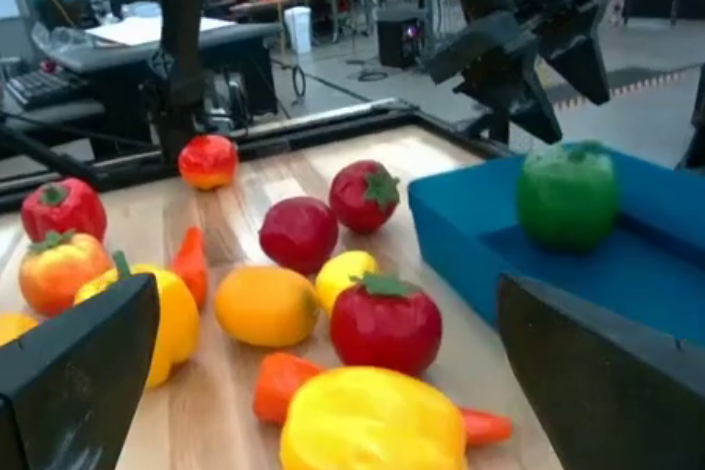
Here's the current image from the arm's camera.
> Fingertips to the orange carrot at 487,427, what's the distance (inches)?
approx. 8.0 in
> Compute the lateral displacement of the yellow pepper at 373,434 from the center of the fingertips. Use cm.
right 2.7 cm
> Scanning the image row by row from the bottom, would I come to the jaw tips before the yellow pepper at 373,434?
no
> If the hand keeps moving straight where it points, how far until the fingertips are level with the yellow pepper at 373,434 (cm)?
approx. 6.8 cm
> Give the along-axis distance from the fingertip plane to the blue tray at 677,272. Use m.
approx. 0.239 m
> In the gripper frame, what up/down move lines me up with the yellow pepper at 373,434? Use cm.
down 10.4 cm
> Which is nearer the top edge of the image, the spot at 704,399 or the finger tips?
the finger tips
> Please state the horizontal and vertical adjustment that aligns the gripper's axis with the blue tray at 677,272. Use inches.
right 11.2 in, down 4.6 in
